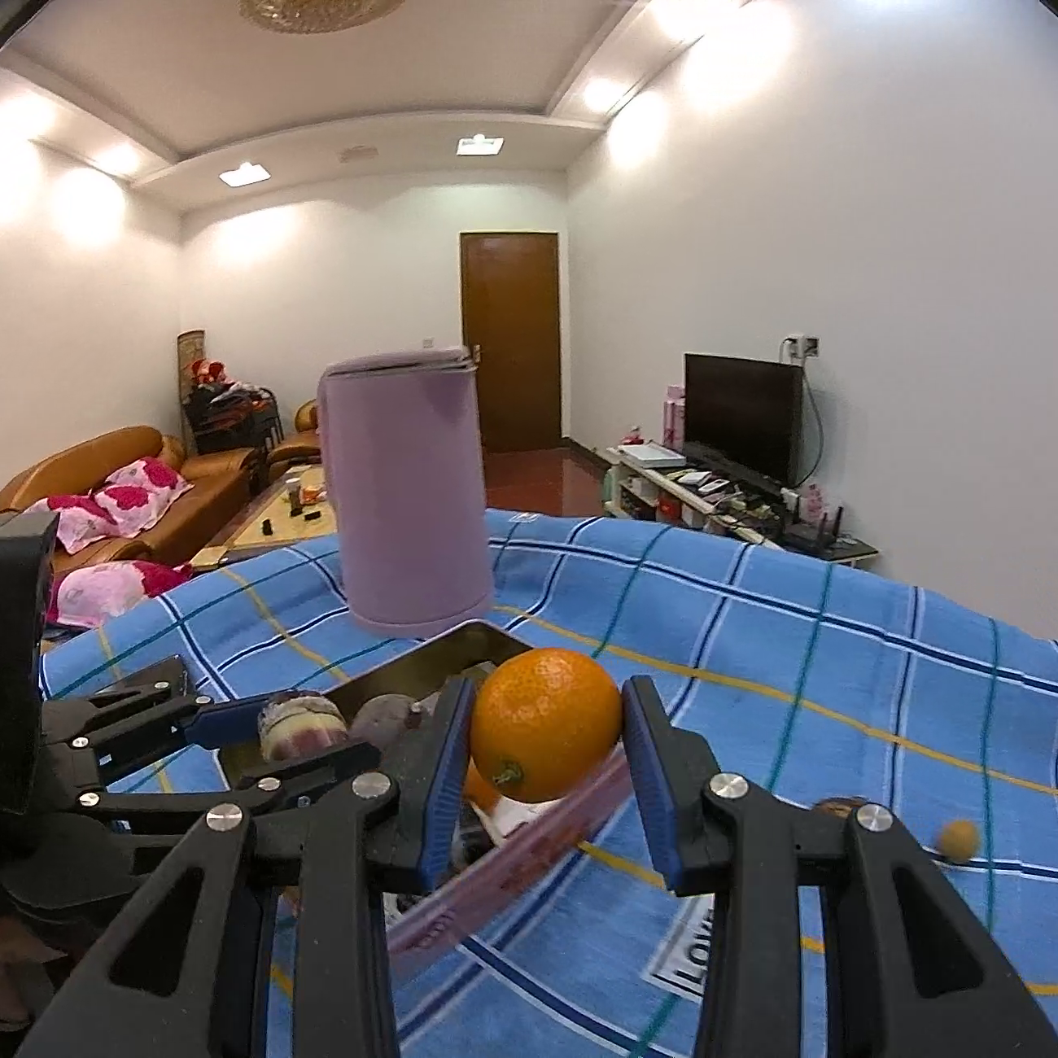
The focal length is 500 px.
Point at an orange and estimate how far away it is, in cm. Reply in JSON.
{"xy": [545, 721], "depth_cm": 10.2}
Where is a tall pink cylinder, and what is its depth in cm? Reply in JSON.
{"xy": [396, 417], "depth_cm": 34.1}
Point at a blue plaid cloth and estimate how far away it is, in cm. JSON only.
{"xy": [825, 681], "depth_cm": 30.0}
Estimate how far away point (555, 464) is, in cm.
398.3
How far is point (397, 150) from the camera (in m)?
2.877
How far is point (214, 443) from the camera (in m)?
3.228
